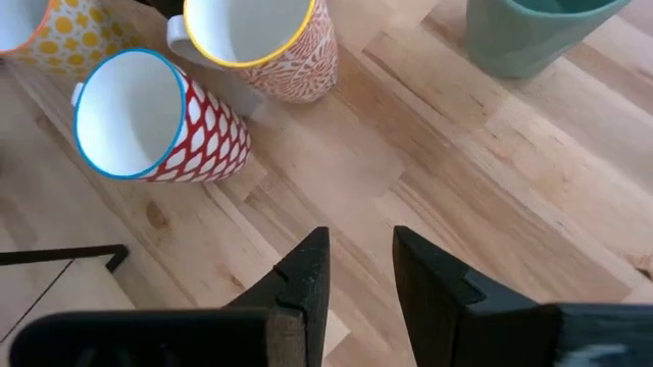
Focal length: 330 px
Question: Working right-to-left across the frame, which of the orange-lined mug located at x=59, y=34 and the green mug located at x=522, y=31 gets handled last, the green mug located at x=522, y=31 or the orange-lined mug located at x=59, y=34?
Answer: the orange-lined mug

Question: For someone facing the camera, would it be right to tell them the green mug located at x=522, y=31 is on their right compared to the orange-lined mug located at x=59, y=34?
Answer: no

